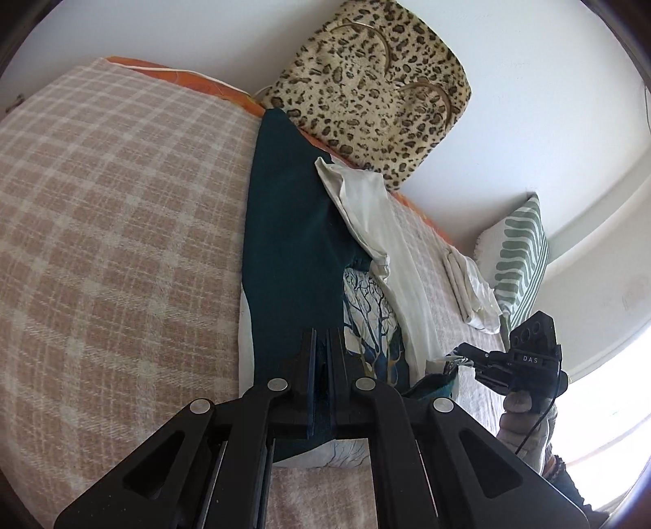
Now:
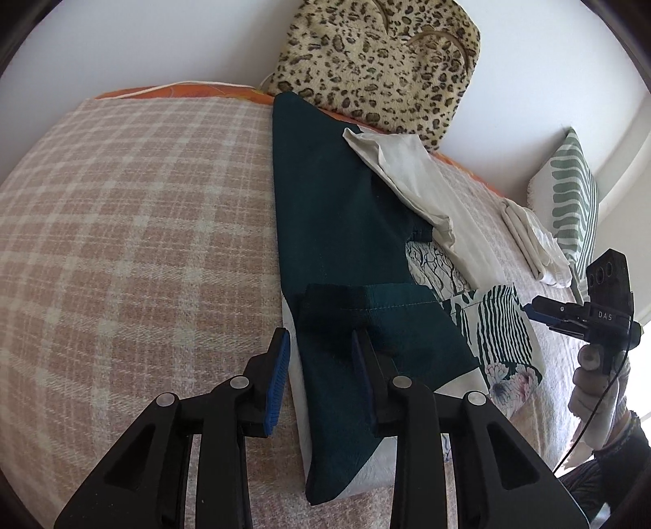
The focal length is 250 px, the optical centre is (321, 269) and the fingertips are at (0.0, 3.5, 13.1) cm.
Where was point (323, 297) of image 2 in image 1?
[274, 299]
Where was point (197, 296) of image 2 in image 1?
[171, 276]
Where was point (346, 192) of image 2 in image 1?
[304, 215]
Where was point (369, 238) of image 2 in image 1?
[315, 258]
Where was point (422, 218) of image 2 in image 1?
[364, 250]
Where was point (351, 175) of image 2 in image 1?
[312, 200]
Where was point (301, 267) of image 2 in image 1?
[259, 270]
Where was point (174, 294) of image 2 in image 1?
[153, 271]
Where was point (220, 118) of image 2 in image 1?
[214, 120]
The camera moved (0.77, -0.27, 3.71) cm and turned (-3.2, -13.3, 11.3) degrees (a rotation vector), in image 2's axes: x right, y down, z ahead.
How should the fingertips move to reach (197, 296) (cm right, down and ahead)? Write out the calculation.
Match in image 1: (171, 276)
Lens distortion: too large to triangulate
Depth ≈ 12.5 cm
Right of the camera ≈ -6.9 cm
Down from the camera ≈ 1.5 cm
Offset = (right, down, depth) − fingertips = (-6.9, 1.5, 12.5) − (0.0, 3.5, 13.1) = (-6.9, -2.0, -0.6) cm
Between the fingers? no
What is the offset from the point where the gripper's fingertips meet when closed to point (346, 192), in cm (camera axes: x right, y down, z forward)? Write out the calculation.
Match in image 1: (304, 215)
Lens distortion: small
Without the rotation = (304, 215) rotated by (3.2, 13.3, -11.3) degrees = (350, 199)
Shift in y = 199 − 192 = 7 px, too small to triangulate
Depth ≈ 21.0 cm
Right of the camera ≈ 2.1 cm
Down from the camera ≈ -6.7 cm
Offset = (right, down, depth) − fingertips = (2.1, -6.7, 21.0) − (0.0, 3.5, 13.1) = (2.1, -10.2, 7.9) cm
Between the fingers? no
